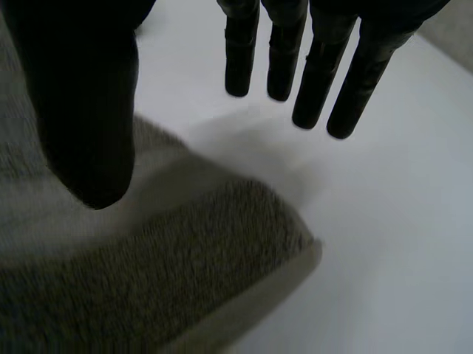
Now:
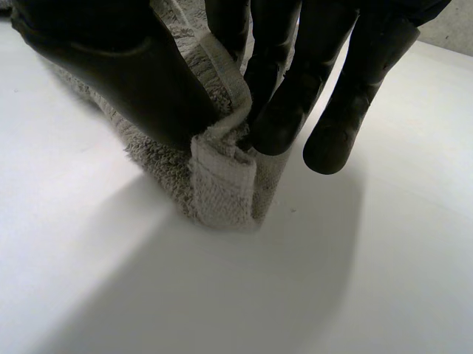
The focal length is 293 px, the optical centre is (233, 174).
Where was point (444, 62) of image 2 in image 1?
out of view
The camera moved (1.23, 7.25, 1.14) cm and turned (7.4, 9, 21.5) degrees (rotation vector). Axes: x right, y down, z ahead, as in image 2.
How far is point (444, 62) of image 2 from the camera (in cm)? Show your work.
Match in image 1: out of view, so can't triangulate
Depth ≈ 44.3 cm
